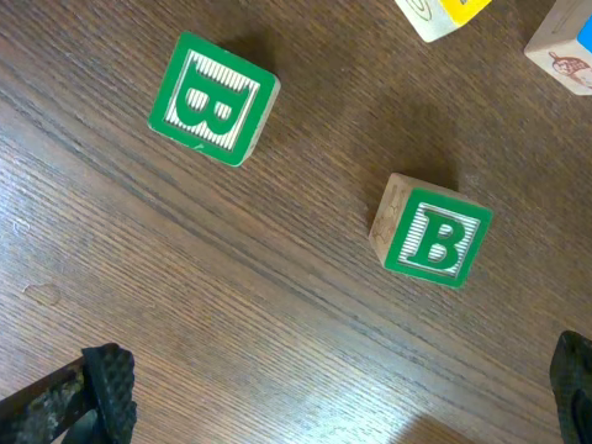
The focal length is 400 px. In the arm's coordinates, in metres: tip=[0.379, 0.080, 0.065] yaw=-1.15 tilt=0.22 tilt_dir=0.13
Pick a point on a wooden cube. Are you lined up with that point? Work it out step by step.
Wooden cube: pixel (437, 17)
Where the gripper would land: (317, 260)
Offset right in the image ≈ 0.037 m
Offset up in the image ≈ 0.088 m
Image right, in the arm's axes = (cos(yaw), sin(yaw)) = (cos(-1.15), sin(-1.15)) = (0.408, -0.913)
Image up, in the arm's axes = (-sin(yaw), cos(yaw)) = (0.913, 0.408)
Move = offset right * image right + offset up * image up = 0.037 * (0.408, -0.913) + 0.088 * (0.913, 0.408) = (0.095, 0.002) m
New position = tip + move = (0.379, 0.080) + (0.095, 0.002) = (0.474, 0.082) m
Distance to move = sqrt(0.095^2 + 0.002^2) = 0.095 m
Lined up (within 0.02 m)? 0.095 >= 0.02, so no
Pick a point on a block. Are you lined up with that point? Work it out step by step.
Block: pixel (218, 91)
Where the gripper would land: (317, 260)
Offset right in the image ≈ -0.030 m
Offset up in the image ≈ 0.064 m
Image right, in the arm's axes = (cos(yaw), sin(yaw)) = (cos(-1.15), sin(-1.15)) = (0.408, -0.913)
Image up, in the arm's axes = (-sin(yaw), cos(yaw)) = (0.913, 0.408)
Move = offset right * image right + offset up * image up = -0.030 * (0.408, -0.913) + 0.064 * (0.913, 0.408) = (0.046, 0.054) m
New position = tip + move = (0.379, 0.080) + (0.046, 0.054) = (0.425, 0.134) m
Distance to move = sqrt(0.046^2 + 0.054^2) = 0.071 m
Lined up (within 0.02 m)? 0.071 >= 0.02, so no
